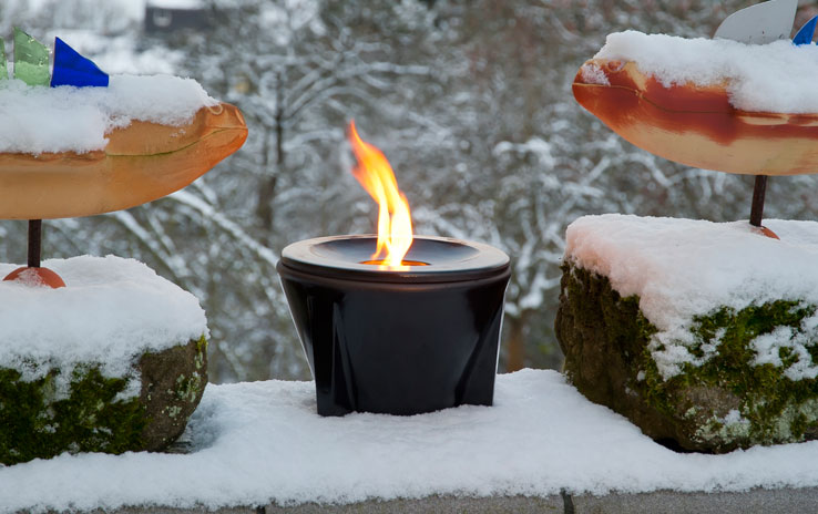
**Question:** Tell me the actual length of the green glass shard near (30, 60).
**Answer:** I'd put the green glass shard near (30, 60) at 0.059 m.

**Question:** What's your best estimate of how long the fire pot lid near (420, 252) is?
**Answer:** My estimate is 0.237 m.

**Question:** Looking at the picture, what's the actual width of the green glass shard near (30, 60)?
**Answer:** Just about 0.034 m.

